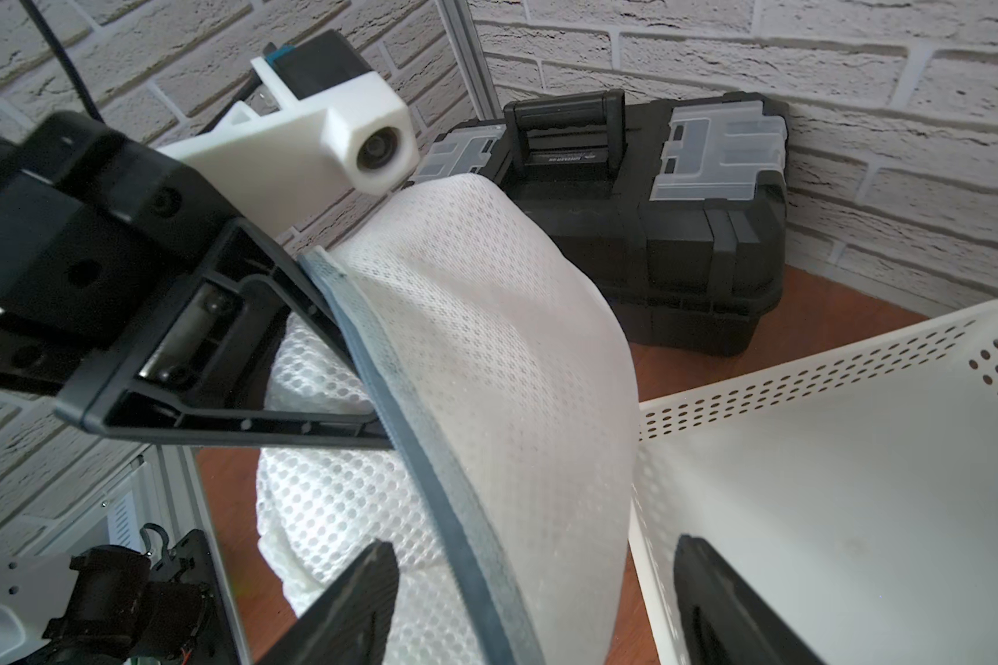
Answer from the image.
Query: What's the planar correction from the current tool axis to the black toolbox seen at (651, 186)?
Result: Lining up the fingers on the black toolbox seen at (651, 186) means moving them 0.099 metres to the right and 0.047 metres up.
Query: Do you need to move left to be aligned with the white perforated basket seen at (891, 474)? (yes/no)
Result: no
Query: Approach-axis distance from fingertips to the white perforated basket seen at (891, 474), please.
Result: Along where the gripper points, the separation between its tips and the white perforated basket seen at (891, 474) is 0.190 metres.
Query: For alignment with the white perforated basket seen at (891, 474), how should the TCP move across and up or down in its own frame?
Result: The in-plane displacement from the gripper axis to the white perforated basket seen at (891, 474) amounts to 0.300 metres to the right and 0.156 metres down.
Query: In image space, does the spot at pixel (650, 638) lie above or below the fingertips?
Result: The spot at pixel (650, 638) appears below the fingertips in the shot.
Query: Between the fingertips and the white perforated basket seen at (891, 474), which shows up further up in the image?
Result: The white perforated basket seen at (891, 474) is further up in the image.
